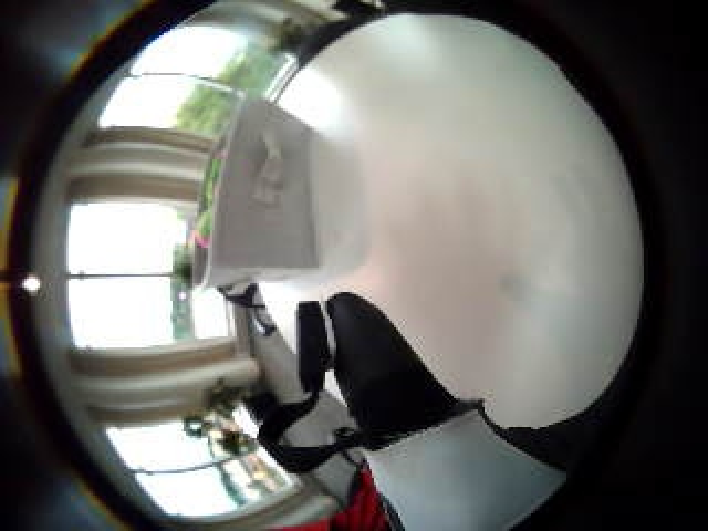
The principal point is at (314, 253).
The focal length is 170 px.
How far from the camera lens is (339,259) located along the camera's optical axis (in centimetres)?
23.2

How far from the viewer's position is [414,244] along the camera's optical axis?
0.549ft

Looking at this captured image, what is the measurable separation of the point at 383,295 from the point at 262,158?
25.4 cm

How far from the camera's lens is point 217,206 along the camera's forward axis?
0.178 m

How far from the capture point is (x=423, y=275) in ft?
0.523

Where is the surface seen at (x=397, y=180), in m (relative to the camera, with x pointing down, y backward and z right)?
(-0.088, -0.181, 0.098)

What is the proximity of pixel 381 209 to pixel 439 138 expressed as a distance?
0.367ft

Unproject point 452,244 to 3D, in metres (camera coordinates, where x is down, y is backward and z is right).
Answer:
(-0.010, -0.141, 0.136)

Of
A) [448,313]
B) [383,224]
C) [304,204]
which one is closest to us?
[448,313]

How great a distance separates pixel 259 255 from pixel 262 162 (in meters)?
0.143

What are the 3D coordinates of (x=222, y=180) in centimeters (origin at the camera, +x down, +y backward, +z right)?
(-9.2, -18.7, -11.4)

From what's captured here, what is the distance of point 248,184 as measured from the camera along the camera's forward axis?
21.5 cm

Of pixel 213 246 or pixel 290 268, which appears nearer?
pixel 213 246

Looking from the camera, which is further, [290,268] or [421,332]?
[290,268]

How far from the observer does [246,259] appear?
19.3 centimetres

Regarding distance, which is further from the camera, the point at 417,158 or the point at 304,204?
the point at 304,204

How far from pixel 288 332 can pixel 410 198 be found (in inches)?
11.43

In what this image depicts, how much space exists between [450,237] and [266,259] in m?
0.208

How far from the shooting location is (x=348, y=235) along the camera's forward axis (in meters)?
0.225

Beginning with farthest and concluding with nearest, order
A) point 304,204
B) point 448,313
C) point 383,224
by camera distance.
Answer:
1. point 304,204
2. point 383,224
3. point 448,313

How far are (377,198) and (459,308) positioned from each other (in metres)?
0.154

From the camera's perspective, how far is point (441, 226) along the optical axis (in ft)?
0.487

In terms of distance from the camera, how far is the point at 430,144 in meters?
0.151
